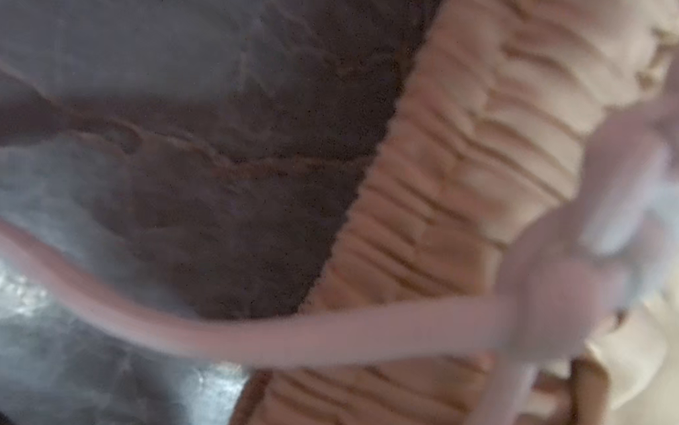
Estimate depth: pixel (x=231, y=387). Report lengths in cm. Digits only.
10.0
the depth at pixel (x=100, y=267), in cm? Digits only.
8.4
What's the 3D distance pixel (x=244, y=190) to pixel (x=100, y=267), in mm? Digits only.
31
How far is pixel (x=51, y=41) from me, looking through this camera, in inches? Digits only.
2.9
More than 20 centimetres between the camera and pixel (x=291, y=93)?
nope
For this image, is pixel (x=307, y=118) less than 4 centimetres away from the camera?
nope
